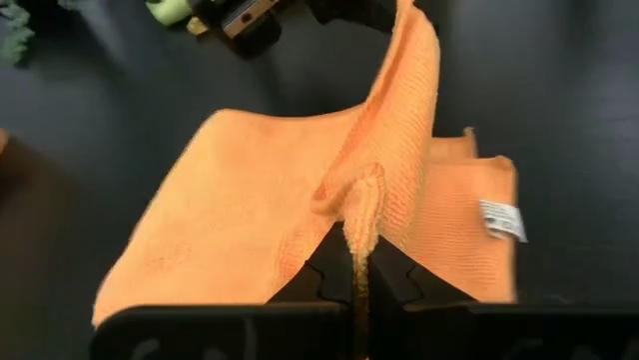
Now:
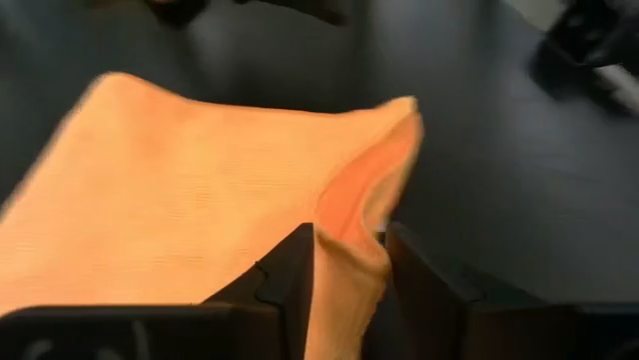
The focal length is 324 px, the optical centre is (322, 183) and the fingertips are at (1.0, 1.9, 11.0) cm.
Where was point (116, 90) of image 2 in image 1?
[218, 124]
